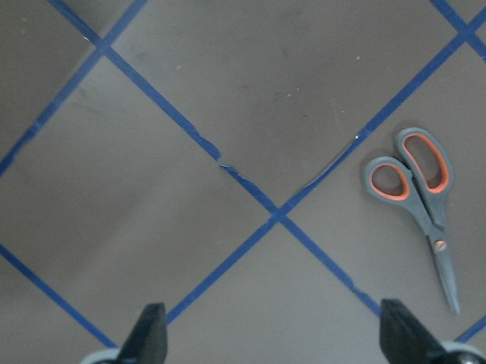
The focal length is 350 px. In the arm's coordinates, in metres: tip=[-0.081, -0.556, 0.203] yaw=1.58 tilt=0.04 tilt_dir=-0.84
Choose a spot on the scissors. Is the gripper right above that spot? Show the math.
Scissors: at (424, 200)
Where the gripper would land: (264, 214)
Gap right in the image ≈ 0.155 m
Gap up in the image ≈ 0.012 m
Image right, in the arm's axes = (cos(yaw), sin(yaw)) = (cos(1.58), sin(1.58)) = (-0.009, 1.000)
Image up, in the arm's axes = (-sin(yaw), cos(yaw)) = (-1.000, -0.009)
Move = gap right × image right + gap up × image up = 0.155 × (-0.009, 1.000) + 0.012 × (-1.000, -0.009) = (-0.013, 0.155) m
Goal = tip + move = (-0.081, -0.556) + (-0.013, 0.155) = (-0.094, -0.401) m
Distance to move = √((-0.013)² + 0.155²) = 0.156 m
Lined up (within 0.02 m)? 0.156 ≥ 0.02, so no
